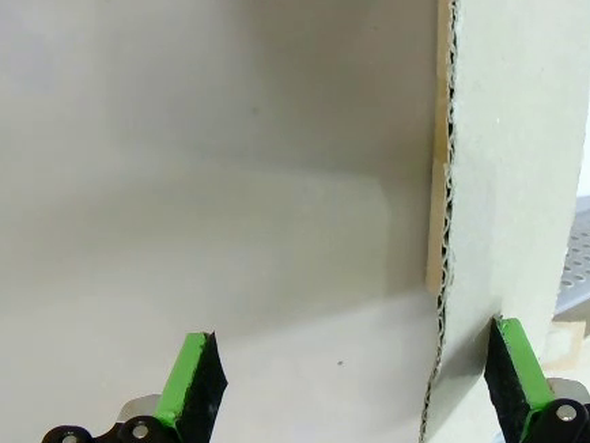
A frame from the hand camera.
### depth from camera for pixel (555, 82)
124 millimetres

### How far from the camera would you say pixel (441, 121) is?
274 millimetres

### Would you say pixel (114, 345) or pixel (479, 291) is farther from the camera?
pixel (114, 345)

